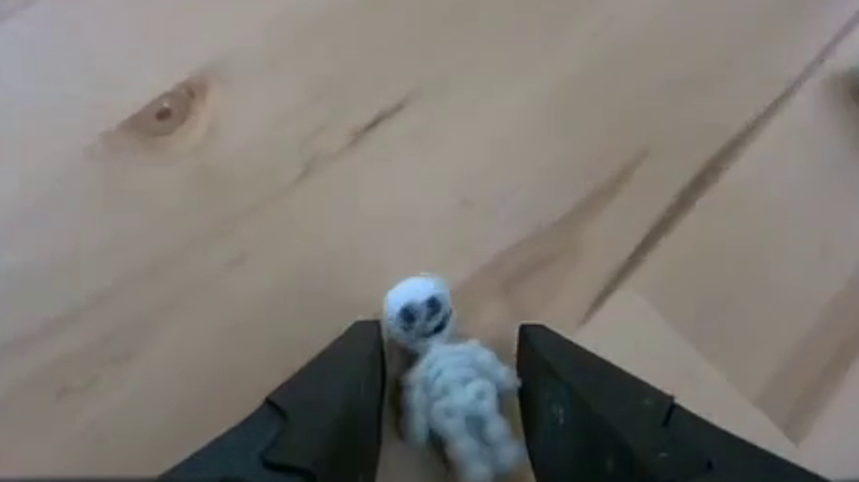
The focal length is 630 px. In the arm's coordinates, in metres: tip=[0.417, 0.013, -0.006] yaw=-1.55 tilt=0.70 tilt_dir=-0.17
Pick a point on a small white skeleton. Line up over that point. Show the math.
Small white skeleton: pixel (450, 394)
Where the gripper would land: (451, 350)
Offset right in the image ≈ -0.002 m
Offset up in the image ≈ -0.008 m
Image right, in the arm's axes = (cos(yaw), sin(yaw)) = (cos(-1.55), sin(-1.55)) = (0.021, -1.000)
Image up, in the arm's axes = (-sin(yaw), cos(yaw)) = (1.000, 0.021)
Move = offset right × image right + offset up × image up = -0.002 × (0.021, -1.000) + (-0.008) × (1.000, 0.021) = (-0.008, 0.002) m
New position = tip + move = (0.417, 0.013) + (-0.008, 0.002) = (0.409, 0.015) m
Length of the move = √((-0.008)² + 0.002²) = 0.008 m
Lined up before moving (within 0.02 m)? 0.008 < 0.02, so yes
